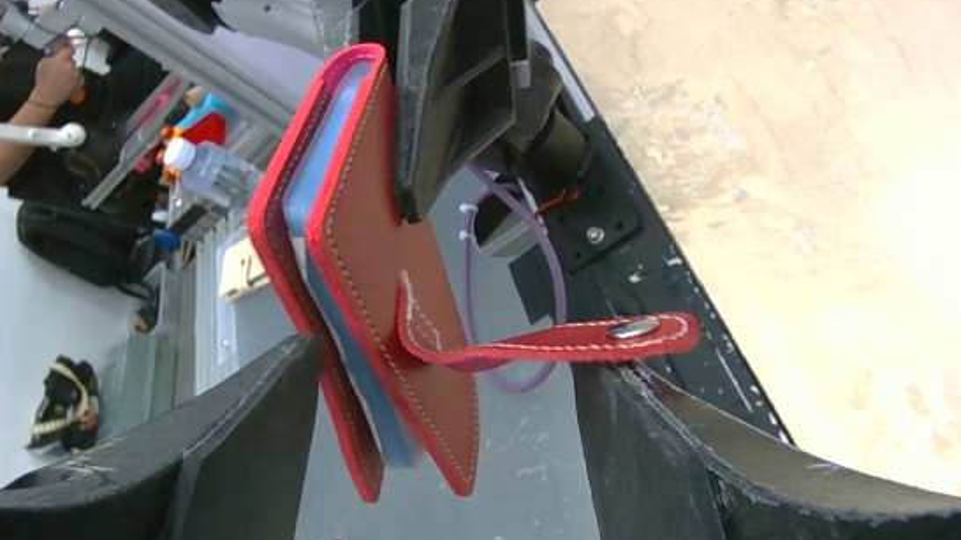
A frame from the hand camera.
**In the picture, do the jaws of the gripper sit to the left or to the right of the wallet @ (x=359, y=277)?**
right

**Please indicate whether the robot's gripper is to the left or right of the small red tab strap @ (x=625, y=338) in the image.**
left

